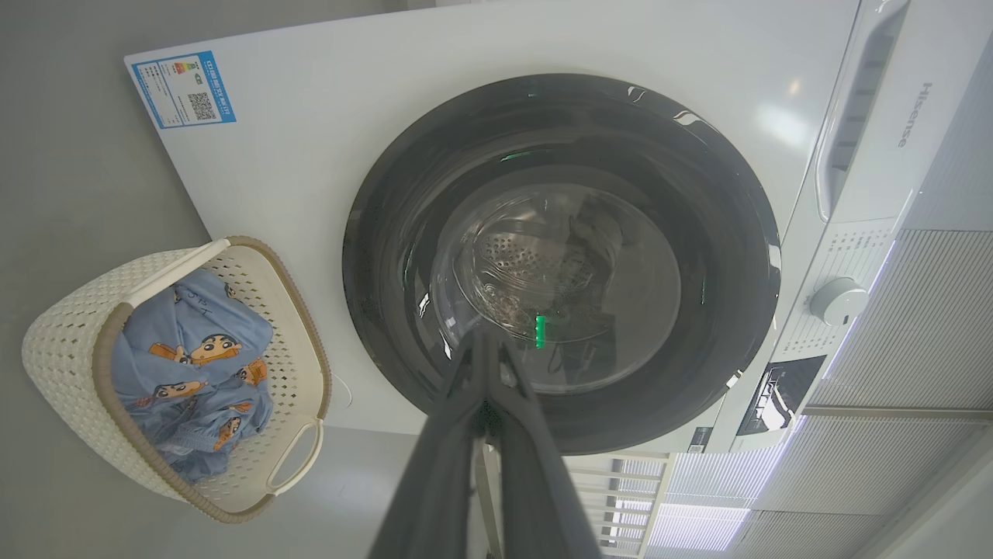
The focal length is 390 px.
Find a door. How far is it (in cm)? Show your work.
Pixel: (387, 234)
Edge pixels: (355, 197), (768, 319)
Apparent size = sqrt((768 - 355)**2 + (319 - 197)**2) = 431 px
Real size ~ 44.2 cm
Depth = focal length * real size / apparent size = 390 * 44.2 / 431 = 40.0 cm
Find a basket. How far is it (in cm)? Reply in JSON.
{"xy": [70, 341], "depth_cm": 29.3}
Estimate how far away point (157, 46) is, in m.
0.402
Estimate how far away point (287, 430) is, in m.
0.504
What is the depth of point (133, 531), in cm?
40.0
